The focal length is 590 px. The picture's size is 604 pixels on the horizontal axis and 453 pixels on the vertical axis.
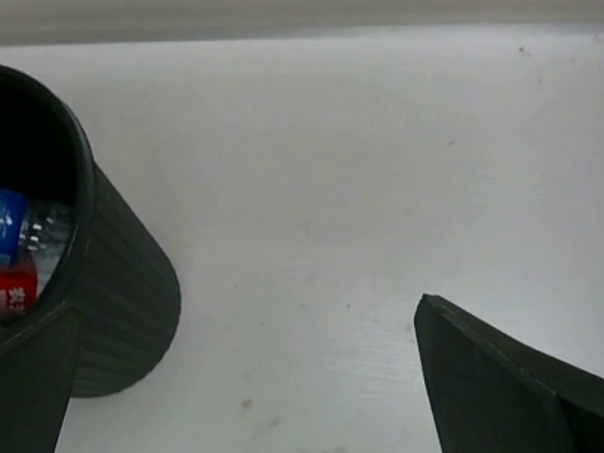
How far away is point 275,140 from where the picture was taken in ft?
2.178

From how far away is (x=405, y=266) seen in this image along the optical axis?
591 millimetres

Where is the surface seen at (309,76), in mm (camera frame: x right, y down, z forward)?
(8, -175, 691)

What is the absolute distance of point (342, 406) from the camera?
0.548 meters

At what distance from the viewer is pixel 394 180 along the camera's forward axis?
628mm

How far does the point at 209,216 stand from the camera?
0.638m

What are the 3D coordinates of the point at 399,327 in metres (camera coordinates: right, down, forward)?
(0.094, 0.097, 0.569)

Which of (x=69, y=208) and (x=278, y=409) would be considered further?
(x=278, y=409)

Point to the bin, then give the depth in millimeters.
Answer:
(132, 306), 467 millimeters

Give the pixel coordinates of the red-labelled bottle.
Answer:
[14,284]

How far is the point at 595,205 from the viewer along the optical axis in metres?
0.592

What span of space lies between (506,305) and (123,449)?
39.3 cm

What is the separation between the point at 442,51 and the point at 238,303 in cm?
36.9

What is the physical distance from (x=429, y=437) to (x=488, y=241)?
198 mm

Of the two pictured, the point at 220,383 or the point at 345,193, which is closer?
the point at 220,383

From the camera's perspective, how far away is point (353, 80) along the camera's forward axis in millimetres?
680

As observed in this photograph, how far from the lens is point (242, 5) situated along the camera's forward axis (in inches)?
27.95

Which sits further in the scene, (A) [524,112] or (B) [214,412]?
(A) [524,112]

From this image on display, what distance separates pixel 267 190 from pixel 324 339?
0.570ft
